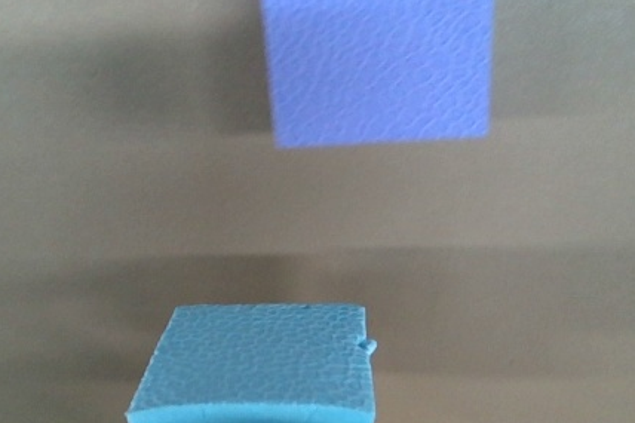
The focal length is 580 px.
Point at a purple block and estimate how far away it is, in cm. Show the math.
Pixel: (380, 23)
Opposite edges: (263, 30), (492, 13)
Apparent size = √((492 - 263)² + (30 - 13)²) = 230 px
Actual size ≈ 6.0 cm
Depth = focal length × actual size / apparent size = 580 × 6.0 / 230 = 15.1 cm
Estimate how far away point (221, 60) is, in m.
0.221
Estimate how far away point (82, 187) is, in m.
0.248
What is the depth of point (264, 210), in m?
0.244
